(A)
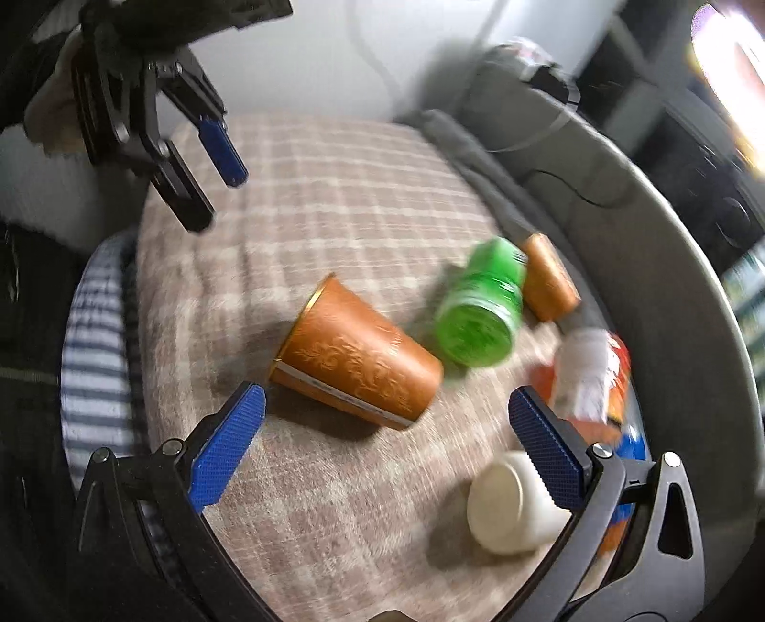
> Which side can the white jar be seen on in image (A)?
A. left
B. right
B. right
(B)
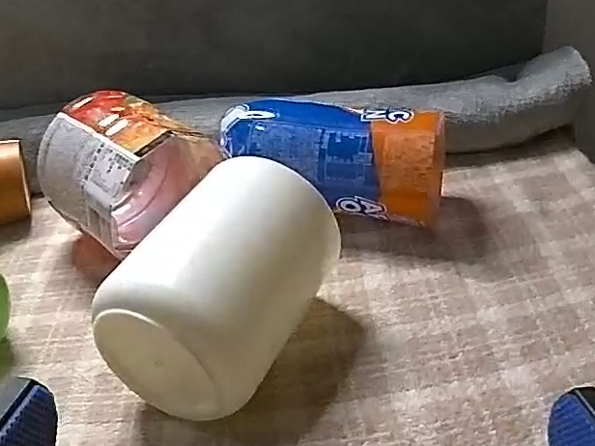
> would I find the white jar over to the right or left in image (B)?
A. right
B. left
B. left
